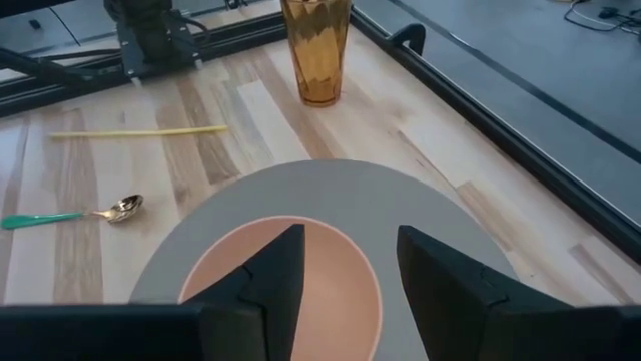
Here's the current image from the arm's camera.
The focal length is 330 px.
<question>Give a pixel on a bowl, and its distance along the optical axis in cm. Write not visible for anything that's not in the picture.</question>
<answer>(331, 265), 30.1 cm</answer>
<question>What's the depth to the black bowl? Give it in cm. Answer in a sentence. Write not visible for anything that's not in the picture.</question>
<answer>not visible</answer>
